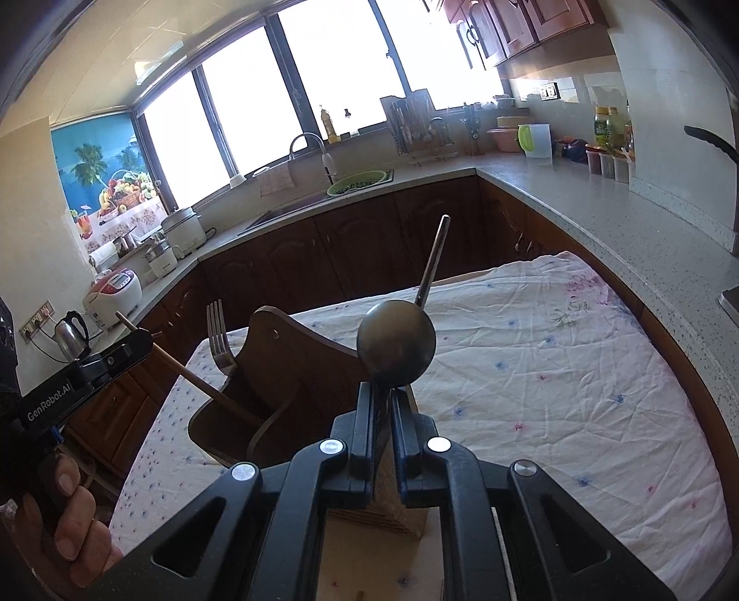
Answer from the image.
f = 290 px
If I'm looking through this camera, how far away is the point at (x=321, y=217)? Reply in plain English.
It's roughly 115.7 centimetres from the lens.

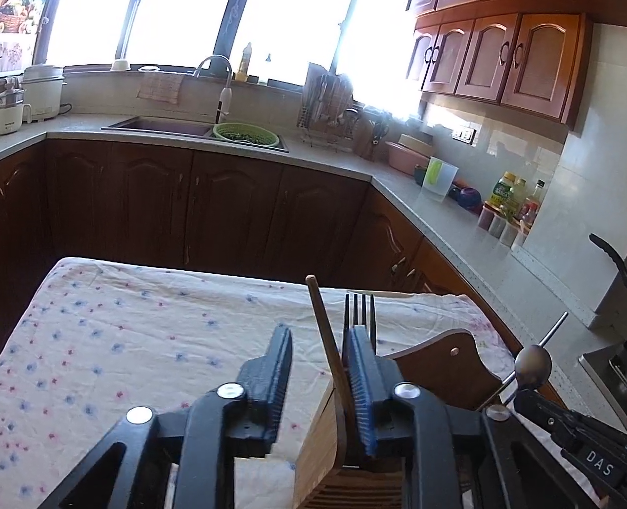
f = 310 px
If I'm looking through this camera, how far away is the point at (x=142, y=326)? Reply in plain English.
It's roughly 32.9 centimetres from the lens.

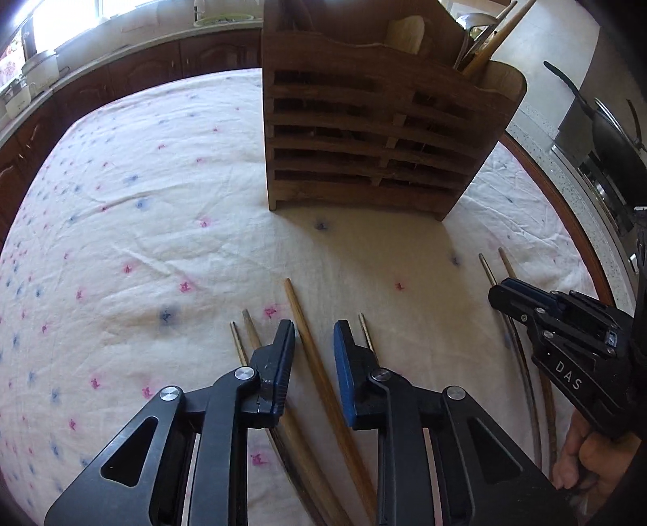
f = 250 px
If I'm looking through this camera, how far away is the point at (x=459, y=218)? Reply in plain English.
It's roughly 18.9 centimetres from the lens.

